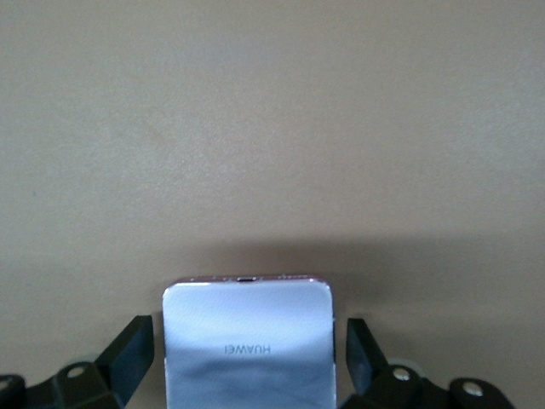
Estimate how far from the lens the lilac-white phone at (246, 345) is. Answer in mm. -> 139
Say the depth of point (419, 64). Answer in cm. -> 16.1
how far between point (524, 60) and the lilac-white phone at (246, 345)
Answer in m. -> 0.190
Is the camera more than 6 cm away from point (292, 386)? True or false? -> true
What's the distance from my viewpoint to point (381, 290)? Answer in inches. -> 6.3
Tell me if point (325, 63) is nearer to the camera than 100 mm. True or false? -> false
